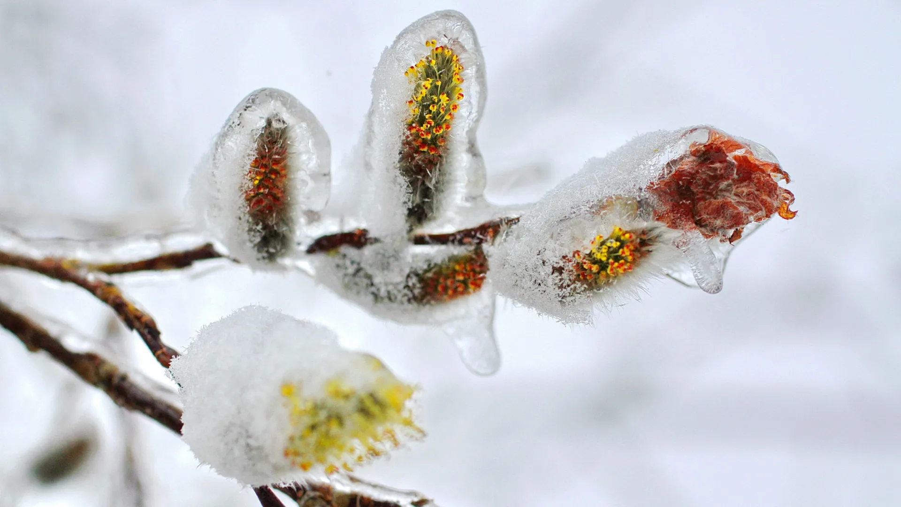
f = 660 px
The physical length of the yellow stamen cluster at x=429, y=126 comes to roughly twenty-seven millimetres.
